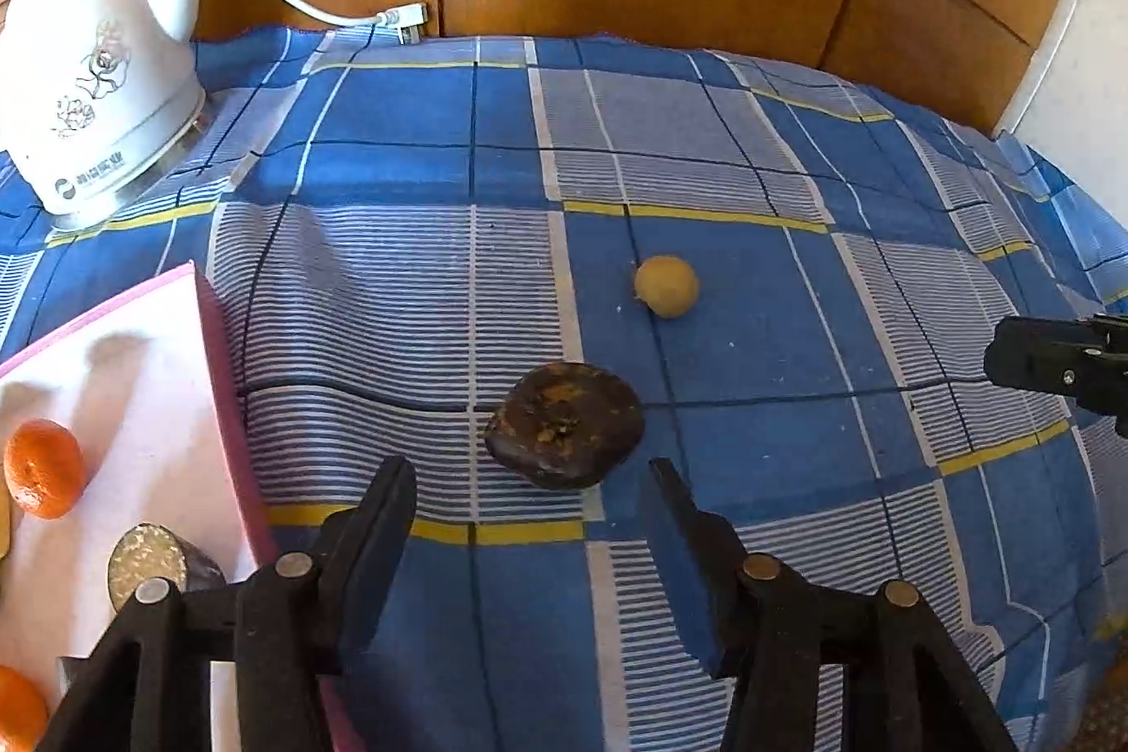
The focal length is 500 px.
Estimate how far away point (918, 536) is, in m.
0.16
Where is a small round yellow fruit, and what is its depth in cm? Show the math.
Location: (664, 286)
Edge pixels: (640, 262), (692, 307)
Apparent size = √((692 - 640)² + (307 - 262)²) = 69 px
True size ≈ 2.9 cm
Depth = focal length × true size / apparent size = 500 × 2.9 / 69 = 21.0 cm
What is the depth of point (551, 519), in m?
0.16
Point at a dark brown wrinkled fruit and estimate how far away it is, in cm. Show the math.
Location: (565, 425)
Edge pixels: (512, 388), (622, 462)
Apparent size = √((622 - 512)² + (462 - 388)²) = 133 px
True size ≈ 4.2 cm
Depth = focal length × true size / apparent size = 500 × 4.2 / 133 = 15.8 cm
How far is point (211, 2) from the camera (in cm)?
30.0
